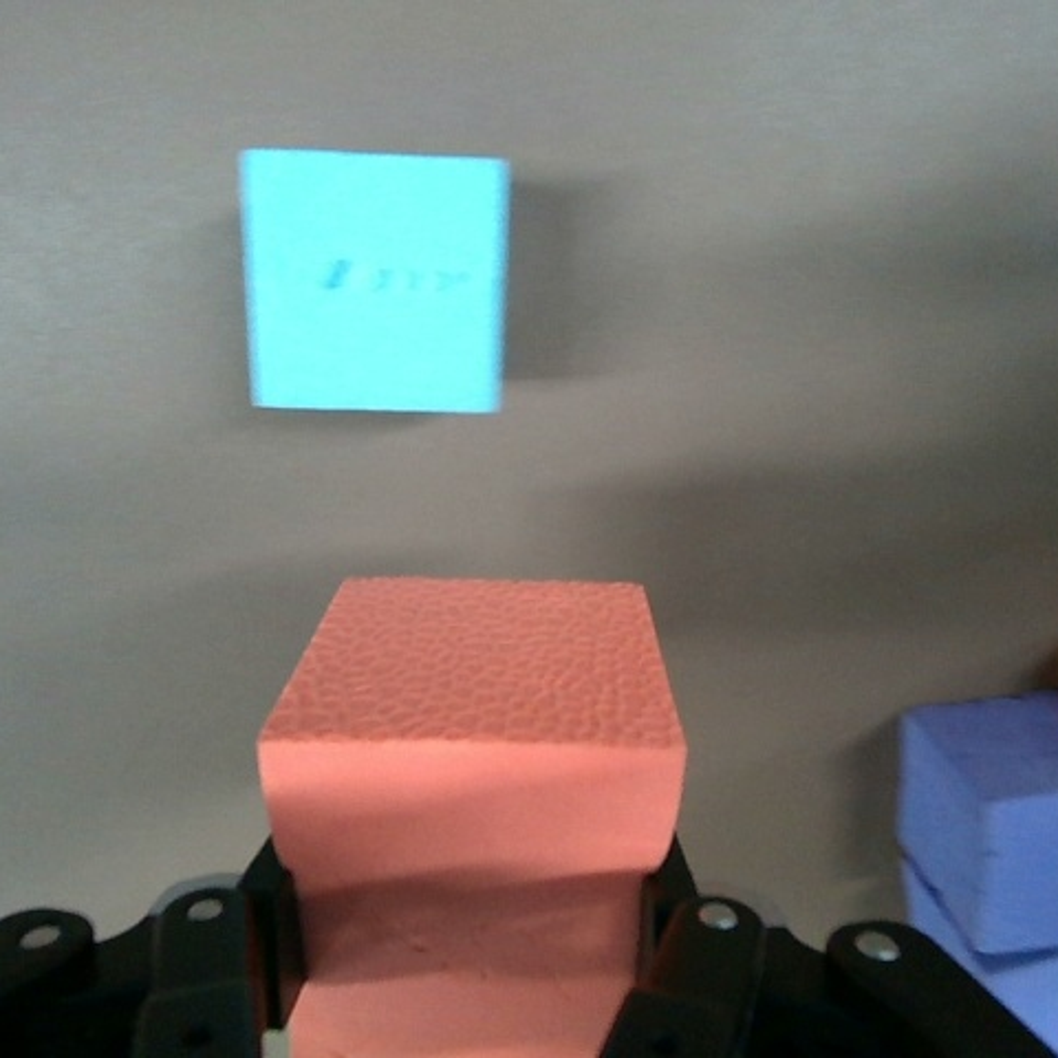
If someone looked at this image through the back of the sheet, on which side of the purple block near (1039, 821) would they see the light blue block near (373, 252), left or right? right
Does reaching the orange block near (470, 748) with the camera take a longer move than reaching the purple block near (1039, 821)? no
When the purple block near (1039, 821) and the light blue block near (373, 252) are slid together sideways, which edge of the purple block near (1039, 821) makes contact, left or right? left
Consider two claims. First: the orange block near (470, 748) is farther from the lens than the light blue block near (373, 252). Second: the light blue block near (373, 252) is farther from the lens than the orange block near (470, 748). Which one is wrong, the first claim or the second claim? the first claim
